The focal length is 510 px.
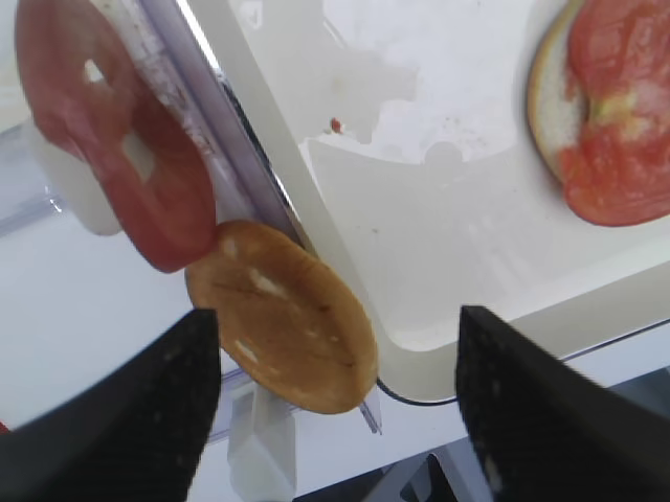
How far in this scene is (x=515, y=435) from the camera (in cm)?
8.8

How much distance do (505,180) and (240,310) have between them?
0.120 meters

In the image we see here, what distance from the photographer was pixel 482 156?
20.7 cm

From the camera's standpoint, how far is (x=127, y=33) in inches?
6.99

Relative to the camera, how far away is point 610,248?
0.761 feet

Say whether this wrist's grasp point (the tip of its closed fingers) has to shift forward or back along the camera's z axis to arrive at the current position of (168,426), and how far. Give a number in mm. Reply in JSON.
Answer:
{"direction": "back", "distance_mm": 33}

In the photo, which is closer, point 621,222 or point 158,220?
point 158,220

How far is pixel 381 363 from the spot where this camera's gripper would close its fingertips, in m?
0.121

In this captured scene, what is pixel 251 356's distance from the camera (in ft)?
0.705

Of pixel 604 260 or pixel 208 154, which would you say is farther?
pixel 604 260

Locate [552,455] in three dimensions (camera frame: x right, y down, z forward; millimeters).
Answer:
(31, 33, 74)

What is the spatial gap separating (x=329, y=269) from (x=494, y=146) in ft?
0.284

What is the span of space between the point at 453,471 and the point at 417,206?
36.0cm

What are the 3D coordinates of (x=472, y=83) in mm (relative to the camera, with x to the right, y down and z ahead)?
(51, -54, 194)

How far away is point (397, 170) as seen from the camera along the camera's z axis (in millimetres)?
207

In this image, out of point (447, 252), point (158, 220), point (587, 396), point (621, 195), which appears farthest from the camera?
point (447, 252)

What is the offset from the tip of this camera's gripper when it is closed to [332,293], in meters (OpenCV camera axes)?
(-0.002, -0.006, 0.048)

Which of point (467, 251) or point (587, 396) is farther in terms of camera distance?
point (467, 251)

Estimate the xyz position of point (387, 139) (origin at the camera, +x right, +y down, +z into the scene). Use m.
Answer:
(0.020, -0.034, 0.201)

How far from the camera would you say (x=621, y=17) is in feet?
0.562

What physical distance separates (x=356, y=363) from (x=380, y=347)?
6.5 centimetres

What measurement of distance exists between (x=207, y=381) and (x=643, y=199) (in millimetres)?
173

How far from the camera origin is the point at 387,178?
0.684ft

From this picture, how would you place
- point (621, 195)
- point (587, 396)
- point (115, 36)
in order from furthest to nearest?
point (621, 195) > point (115, 36) > point (587, 396)

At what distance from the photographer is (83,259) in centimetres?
21.5

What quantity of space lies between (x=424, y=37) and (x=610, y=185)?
0.089m

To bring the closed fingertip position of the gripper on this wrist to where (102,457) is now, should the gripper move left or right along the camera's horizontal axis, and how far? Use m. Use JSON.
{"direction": "left", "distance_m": 0.030}
